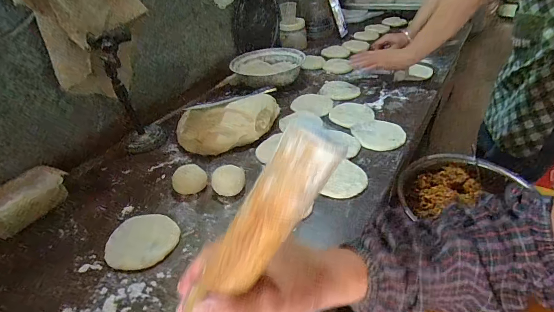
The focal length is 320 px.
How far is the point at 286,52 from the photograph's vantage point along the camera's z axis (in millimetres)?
1068

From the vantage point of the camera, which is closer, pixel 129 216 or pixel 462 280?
pixel 462 280

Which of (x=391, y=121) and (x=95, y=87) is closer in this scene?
(x=95, y=87)

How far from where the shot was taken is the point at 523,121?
0.916m

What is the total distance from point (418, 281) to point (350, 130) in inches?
20.20

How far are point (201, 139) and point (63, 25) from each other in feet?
1.047

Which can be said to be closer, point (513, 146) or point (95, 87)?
point (95, 87)

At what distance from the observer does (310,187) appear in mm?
191

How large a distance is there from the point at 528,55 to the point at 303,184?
104.8cm

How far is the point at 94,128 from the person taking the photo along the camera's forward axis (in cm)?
70.0

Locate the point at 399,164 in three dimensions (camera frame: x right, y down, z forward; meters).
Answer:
(0.251, 0.017, 0.661)

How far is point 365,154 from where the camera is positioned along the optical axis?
682 millimetres

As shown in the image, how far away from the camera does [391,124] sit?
76.9 centimetres

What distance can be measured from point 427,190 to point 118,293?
0.641 metres

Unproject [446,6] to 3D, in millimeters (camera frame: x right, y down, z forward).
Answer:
(408, -359, 773)

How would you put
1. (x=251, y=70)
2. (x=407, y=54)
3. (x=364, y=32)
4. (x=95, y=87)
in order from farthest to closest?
1. (x=364, y=32)
2. (x=251, y=70)
3. (x=407, y=54)
4. (x=95, y=87)

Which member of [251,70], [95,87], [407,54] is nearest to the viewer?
[95,87]

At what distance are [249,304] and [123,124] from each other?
635 mm

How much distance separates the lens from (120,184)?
2.133ft

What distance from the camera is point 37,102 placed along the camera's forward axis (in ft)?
2.042

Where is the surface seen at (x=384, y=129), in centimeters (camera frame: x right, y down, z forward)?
(25.1, -6.1, 75.2)

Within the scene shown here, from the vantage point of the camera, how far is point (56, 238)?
1.779 ft

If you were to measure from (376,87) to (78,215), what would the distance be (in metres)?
0.808
